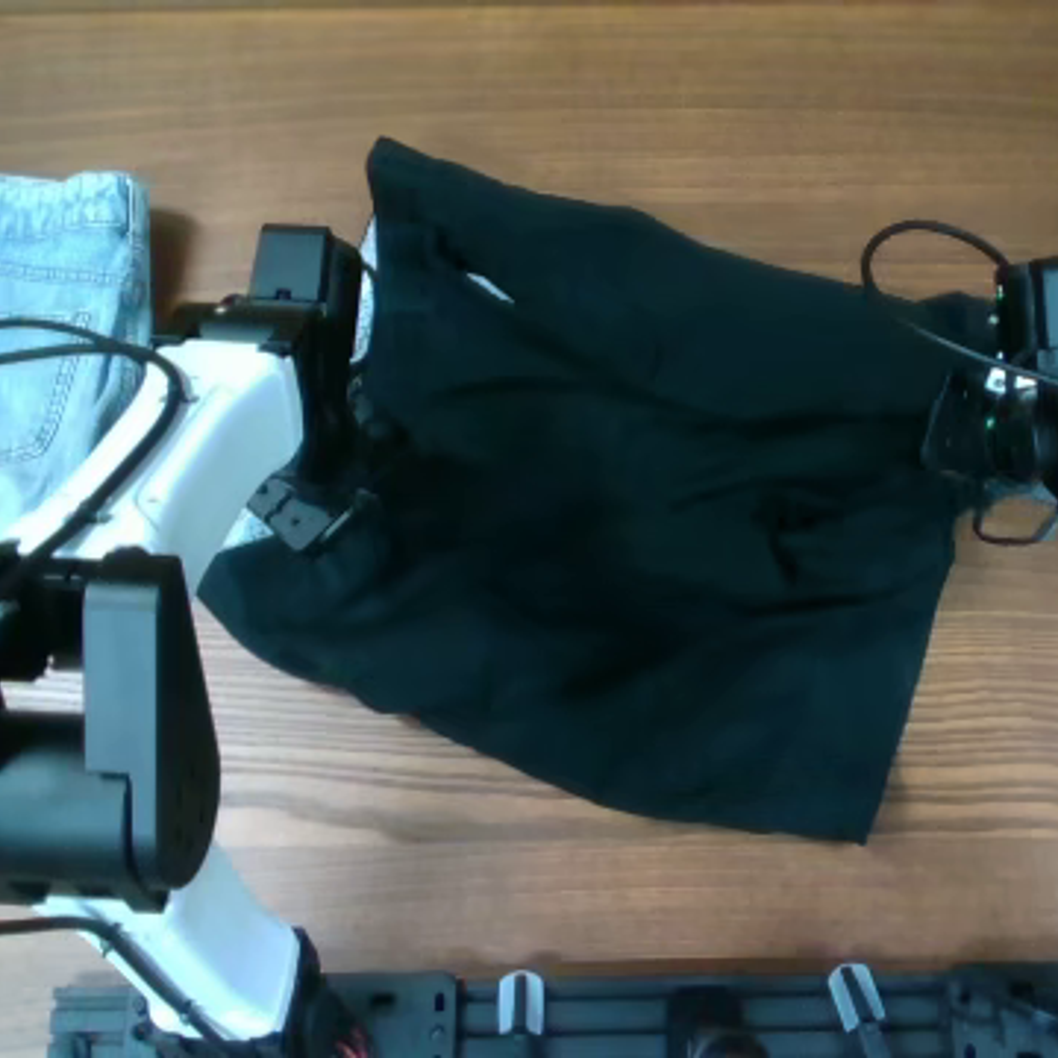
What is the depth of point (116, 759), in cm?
46.2
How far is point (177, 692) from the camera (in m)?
0.472
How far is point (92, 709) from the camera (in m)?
0.461
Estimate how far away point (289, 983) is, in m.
0.679
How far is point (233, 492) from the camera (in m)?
0.579
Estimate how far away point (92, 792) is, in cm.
46.7
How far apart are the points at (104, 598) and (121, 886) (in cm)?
10.8
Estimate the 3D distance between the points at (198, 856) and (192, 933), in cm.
8.2
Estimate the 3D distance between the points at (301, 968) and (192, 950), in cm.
13.2
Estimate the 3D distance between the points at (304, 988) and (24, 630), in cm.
29.2
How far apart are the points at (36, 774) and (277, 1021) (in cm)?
25.4
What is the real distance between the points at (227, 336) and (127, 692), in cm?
22.7
